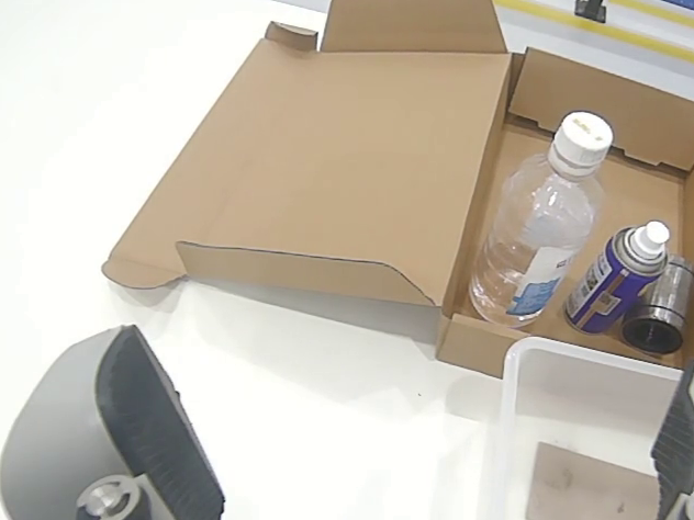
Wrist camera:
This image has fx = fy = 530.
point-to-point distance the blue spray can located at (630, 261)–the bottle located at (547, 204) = 0.088 m
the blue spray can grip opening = 0.039 m
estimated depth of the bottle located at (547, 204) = 0.319 m
